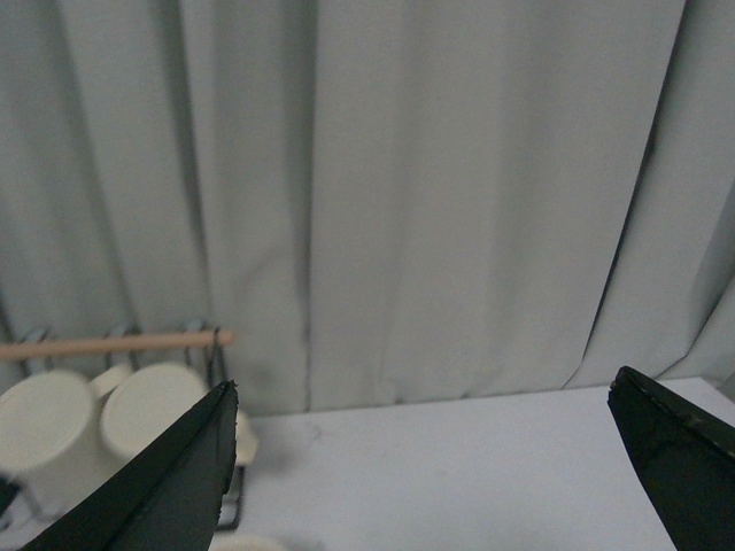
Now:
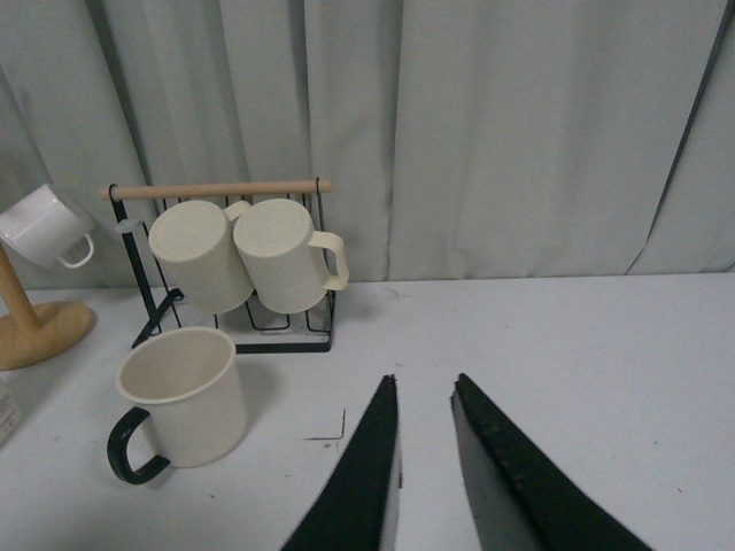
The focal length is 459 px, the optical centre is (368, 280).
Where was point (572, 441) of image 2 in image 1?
out of view
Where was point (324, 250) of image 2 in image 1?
hidden
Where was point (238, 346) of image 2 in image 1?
hidden
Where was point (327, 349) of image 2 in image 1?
[234, 527]
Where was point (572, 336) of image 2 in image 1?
[514, 482]
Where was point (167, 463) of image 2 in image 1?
out of view
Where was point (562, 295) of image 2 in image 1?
[500, 422]
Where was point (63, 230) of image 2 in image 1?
out of view
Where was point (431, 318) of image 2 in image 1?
[358, 466]
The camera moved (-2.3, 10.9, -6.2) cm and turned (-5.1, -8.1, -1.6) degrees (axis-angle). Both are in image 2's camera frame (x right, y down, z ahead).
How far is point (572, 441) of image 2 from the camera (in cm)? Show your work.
Same point in image 1: out of view, so can't triangulate
Depth ~ 40.3 cm
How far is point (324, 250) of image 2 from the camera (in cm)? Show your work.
Same point in image 1: hidden, so can't triangulate
Depth ~ 48.4 cm
